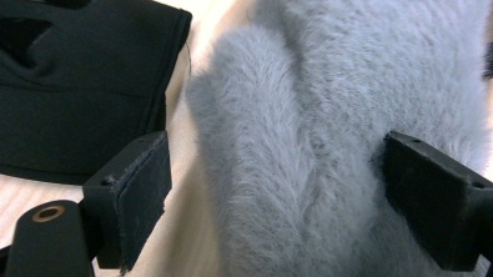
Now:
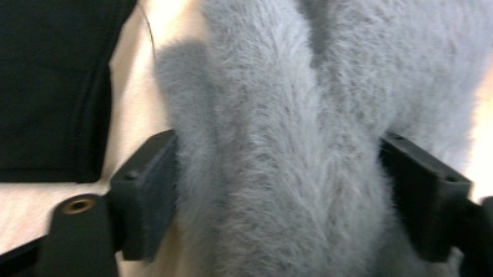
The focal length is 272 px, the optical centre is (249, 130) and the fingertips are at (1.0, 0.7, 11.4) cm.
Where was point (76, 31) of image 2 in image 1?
[141, 66]
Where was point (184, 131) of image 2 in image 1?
[213, 148]
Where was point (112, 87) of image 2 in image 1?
[166, 110]
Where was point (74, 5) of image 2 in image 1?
[139, 45]
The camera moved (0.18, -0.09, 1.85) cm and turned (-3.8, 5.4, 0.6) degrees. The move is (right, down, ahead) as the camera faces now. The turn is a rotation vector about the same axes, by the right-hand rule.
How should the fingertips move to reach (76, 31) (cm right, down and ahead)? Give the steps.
In image 1: (141, 66)
Lens distortion: small
Corrected for the turn = (141, 66) rotated by (3.8, -5.4, -0.6) degrees = (107, 45)
Disparity in x = 107 − 76 = 31 px
Pixels from centre = 107 − 249 = -142 px
Depth = (focal length × move right − pixels from centre × move ahead) / disparity = (272 × 0.18 − (-142) × 1.85) / 31 = (48.96 − (-262.7)) / 31 = 311.66 / 31 = 10.1 cm
Right of the camera = (x − centre x) × depth / focal length = (76 − 249) × 10.1 / 272 = -6.4 cm
Down from the camera = (y − centre y) × depth / focal length = (31 − 130) × 10.1 / 272 = -3.7 cm
From the fingertips = (right, down, depth) − fingertips = (-6.4, -3.7, 10.1) − (1.0, 0.7, 11.4) = (-7.4, -4.4, -1.3) cm
Would closing now pinch that exact spot? no
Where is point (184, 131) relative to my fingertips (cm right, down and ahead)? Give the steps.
In image 1: (213, 148)
Lens distortion: small
Corrected for the turn = (213, 148) rotated by (3.8, -5.4, -0.6) degrees = (187, 131)
Disparity in x = 187 − 184 = 3 px, too small to triangulate
Depth by eye ≈ 9.2 cm
Right of the camera = (x − centre x) × depth / focal length = (184 − 249) × 9.2 / 272 = -2.2 cm
Down from the camera = (y − centre y) × depth / focal length = (131 − 130) × 9.2 / 272 = 0.0 cm
From the fingertips = (right, down, depth) − fingertips = (-2.2, 0.0, 9.2) − (1.0, 0.7, 11.4) = (-3.2, -0.7, -2.2) cm
Would closing now pinch that exact spot? maybe
